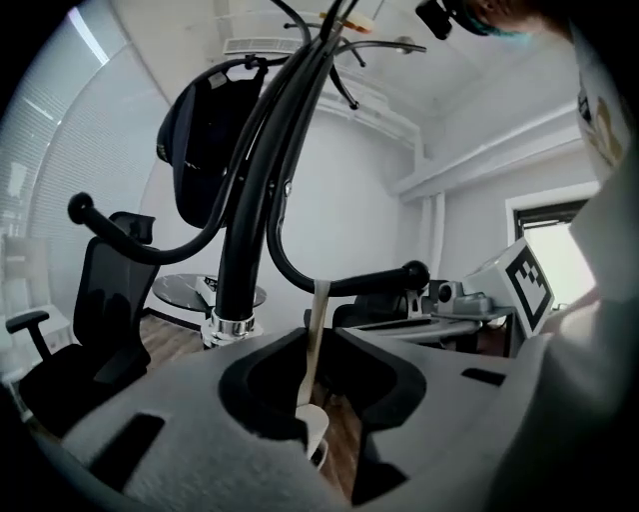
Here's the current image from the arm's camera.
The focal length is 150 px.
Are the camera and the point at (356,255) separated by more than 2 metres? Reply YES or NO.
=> NO
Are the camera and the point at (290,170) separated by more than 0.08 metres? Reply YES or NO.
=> YES
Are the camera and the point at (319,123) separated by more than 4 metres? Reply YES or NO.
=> NO
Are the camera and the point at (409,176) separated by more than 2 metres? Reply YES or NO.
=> NO
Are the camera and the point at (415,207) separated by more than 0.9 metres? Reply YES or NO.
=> YES
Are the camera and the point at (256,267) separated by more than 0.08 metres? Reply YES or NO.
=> YES
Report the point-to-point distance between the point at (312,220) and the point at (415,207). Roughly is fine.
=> 1.5 metres
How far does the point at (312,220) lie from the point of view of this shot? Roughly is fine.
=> 1.6 metres
